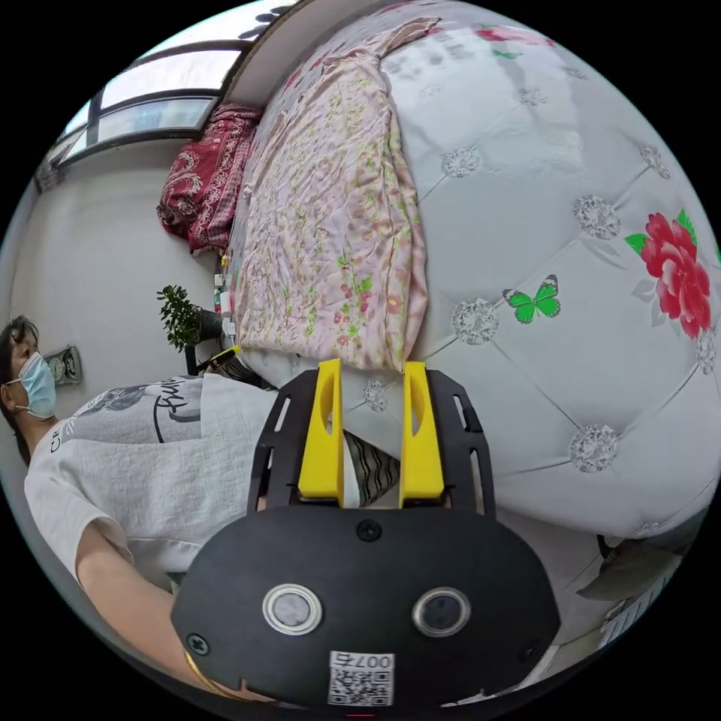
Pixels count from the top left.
1. Please verify whether the lens is less than 27 cm from the spot at 411,347.
yes
2. Quick one: depth of the spot at 195,294, in cm?
126.4
3. Which is at a greater distance from the camera, the spot at 296,351 or the spot at 296,482?
spot at 296,351
4. Checking: how far is the spot at 402,218 from my camera right now, in cm?
14.8
